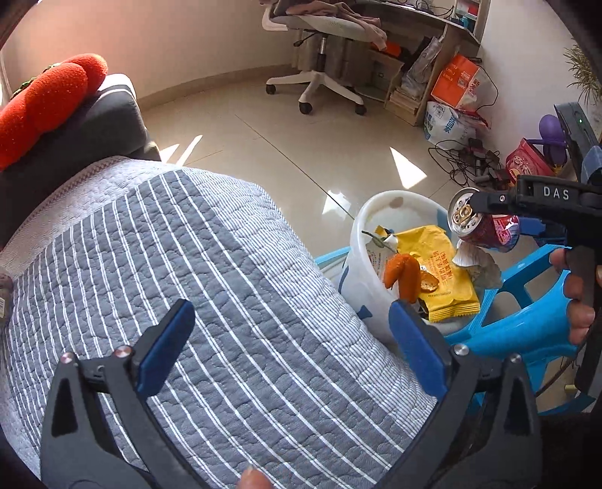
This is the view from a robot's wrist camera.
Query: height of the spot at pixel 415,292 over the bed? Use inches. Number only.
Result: 1.5
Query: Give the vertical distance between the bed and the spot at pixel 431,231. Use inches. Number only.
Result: 1.6
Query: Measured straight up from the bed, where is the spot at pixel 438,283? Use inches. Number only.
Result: 1.4
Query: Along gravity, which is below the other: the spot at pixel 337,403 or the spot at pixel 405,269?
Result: spot at pixel 337,403
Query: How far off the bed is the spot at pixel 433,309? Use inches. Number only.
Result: 1.6
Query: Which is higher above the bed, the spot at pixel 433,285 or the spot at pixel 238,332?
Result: spot at pixel 433,285
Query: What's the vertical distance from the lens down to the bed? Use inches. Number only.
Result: 8.6
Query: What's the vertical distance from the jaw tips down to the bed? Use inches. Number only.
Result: 3.6
